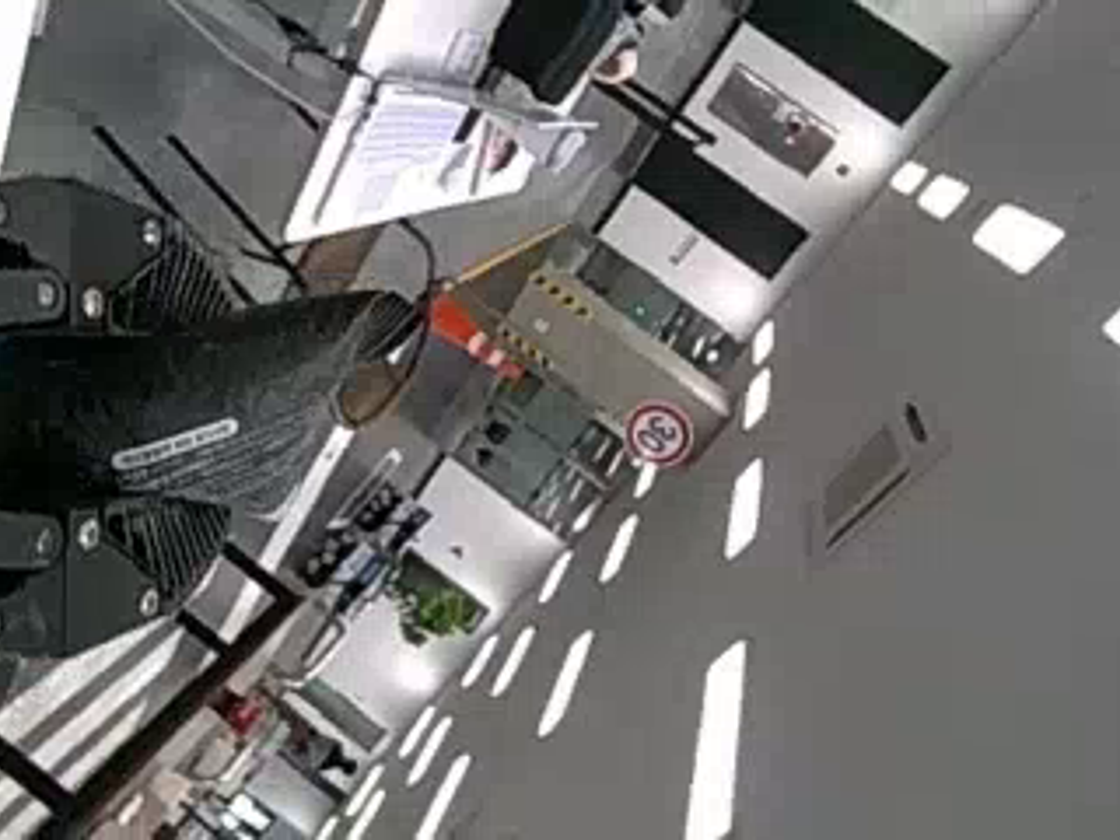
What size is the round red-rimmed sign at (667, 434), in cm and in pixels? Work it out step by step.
Real size ≈ 41.1 cm
Endpoints: (628, 434), (691, 434)
Size in pixels = 691 − 628 = 63 px
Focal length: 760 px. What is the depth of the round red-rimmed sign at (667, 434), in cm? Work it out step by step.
Depth = focal length × real size / size in pixels = 760 × 41.1 / 63 = 495.8 cm
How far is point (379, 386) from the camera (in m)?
2.337
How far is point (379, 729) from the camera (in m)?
9.702
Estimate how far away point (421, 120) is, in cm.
121.2
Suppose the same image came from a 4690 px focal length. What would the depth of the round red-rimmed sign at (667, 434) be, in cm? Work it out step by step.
Depth = focal length × real size / size in pixels = 4690 × 41.1 / 63 = 3059.7 cm
